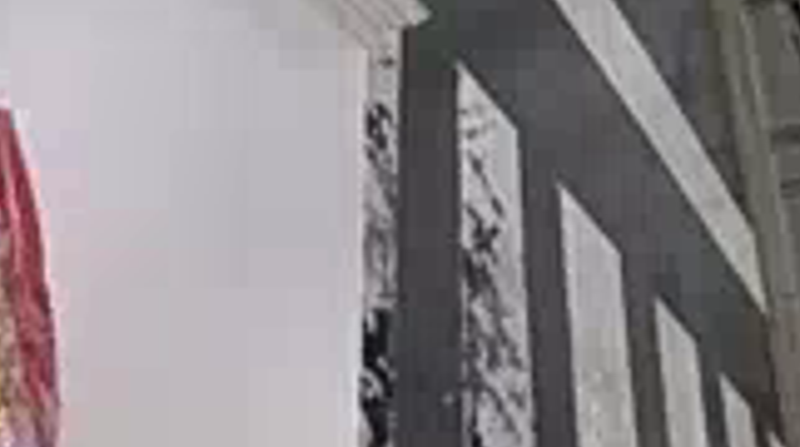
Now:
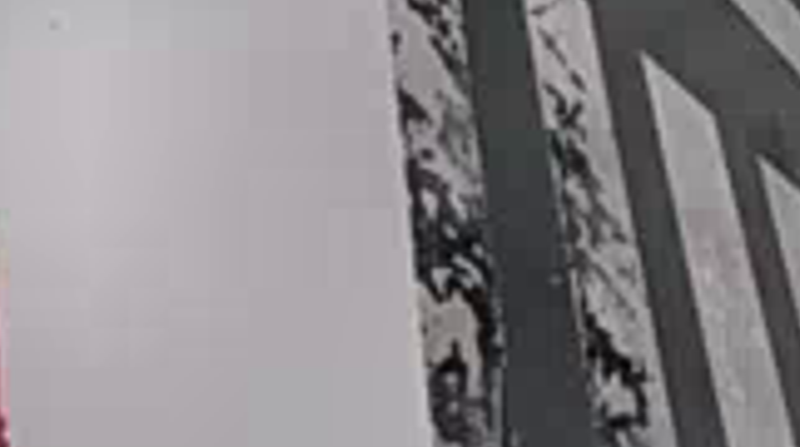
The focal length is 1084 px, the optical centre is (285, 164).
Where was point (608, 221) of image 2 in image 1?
[507, 344]
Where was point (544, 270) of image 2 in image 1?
[439, 388]
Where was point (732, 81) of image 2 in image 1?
[640, 222]
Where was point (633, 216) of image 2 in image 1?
[531, 342]
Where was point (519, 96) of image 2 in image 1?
[441, 214]
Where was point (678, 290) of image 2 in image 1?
[562, 418]
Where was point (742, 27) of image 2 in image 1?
[656, 169]
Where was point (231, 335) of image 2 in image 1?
out of view
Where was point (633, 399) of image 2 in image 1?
out of view
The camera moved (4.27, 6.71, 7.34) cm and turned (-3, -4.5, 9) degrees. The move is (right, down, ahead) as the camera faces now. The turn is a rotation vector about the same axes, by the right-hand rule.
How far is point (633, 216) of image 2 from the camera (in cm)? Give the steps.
In image 1: (531, 342)
Lens distortion: small
Corrected for the turn = (531, 342) rotated by (3, 4.5, -9) degrees = (641, 240)
Disparity in y = 240 - 216 = 24 px
Pixels from centre = 240 - 164 = 76 px
Depth = (focal length · move down - pixels from centre · move ahead) / disparity = (1084 · 6.71 - 76 · 7.34) / 24 = (7273.64 - 557.84) / 24 = 6715.8 / 24 = 279.8 cm
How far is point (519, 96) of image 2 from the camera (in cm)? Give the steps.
In image 1: (441, 214)
Lens distortion: small
Corrected for the turn = (441, 214) rotated by (3, 4.5, -9) degrees = (530, 126)
Disparity in y = 126 - 96 = 30 px
Pixels from centre = 126 - 164 = -38 px
Depth = (focal length · move down - pixels from centre · move ahead) / disparity = (1084 · 6.71 - (-38) · 7.34) / 30 = (7273.64 - (-278.92)) / 30 = 7552.56 / 30 = 251.8 cm
